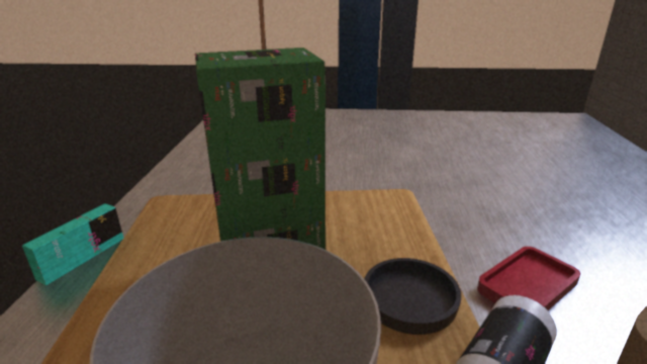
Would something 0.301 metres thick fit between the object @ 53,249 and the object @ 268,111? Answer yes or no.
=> no
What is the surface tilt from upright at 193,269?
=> 3 deg
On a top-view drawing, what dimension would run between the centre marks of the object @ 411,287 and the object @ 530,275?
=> 0.127 metres
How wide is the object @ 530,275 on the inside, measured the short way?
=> 0.052 metres
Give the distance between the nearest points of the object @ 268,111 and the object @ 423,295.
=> 0.040 metres
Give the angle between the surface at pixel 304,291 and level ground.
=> 77 deg
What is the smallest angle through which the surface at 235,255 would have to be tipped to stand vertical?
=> 3 deg
